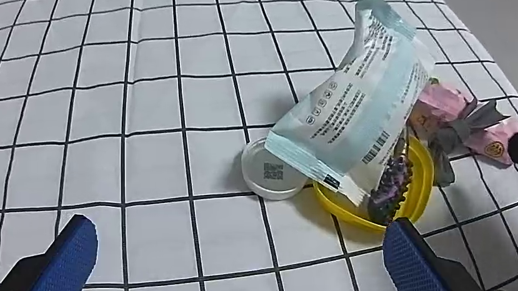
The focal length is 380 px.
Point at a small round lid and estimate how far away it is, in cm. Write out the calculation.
Pixel: (270, 177)
Endpoints: (243, 150), (292, 196)
Span in pixels = sqrt((292 - 243)^2 + (196 - 150)^2) = 67 px
Real span: about 3.9 cm
Distance = focal length * real span / span in pixels = 380 * 3.9 / 67 = 22.1 cm
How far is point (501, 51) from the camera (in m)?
1.060
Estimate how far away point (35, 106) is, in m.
0.243
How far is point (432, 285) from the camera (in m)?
0.076
